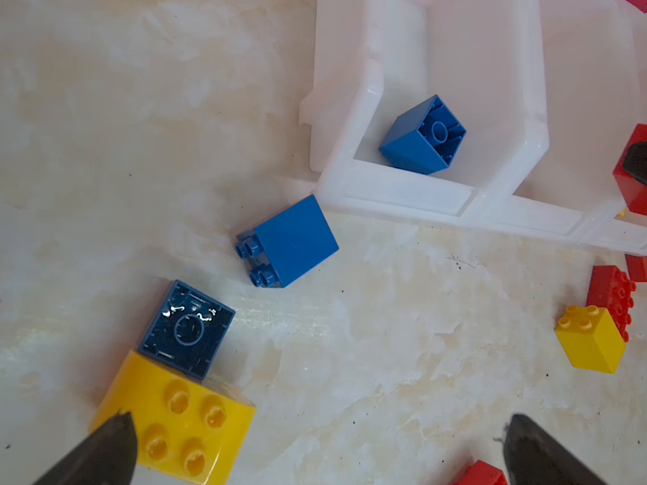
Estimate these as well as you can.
Seen from the wrist camera, if the arm fetches the dark blue lego at <188, 327> and brings it back to the gripper's starting point, is the trip back a move to the left? no
Which direction, left or right, would a camera pan that heads toward the yellow lego at <192, 424>? left
Would the yellow lego at <192, 424> appear on the right or left if this photo were shown mirrored? right
If the wrist camera were remounted upside down, on which side of the gripper would the dark blue lego at <188, 327> show up in its photos, right or left? right
Scanning upward from the bottom edge of the image, which of the yellow lego at <192, 424> or the dark blue lego at <188, 327> do you hit last? the dark blue lego
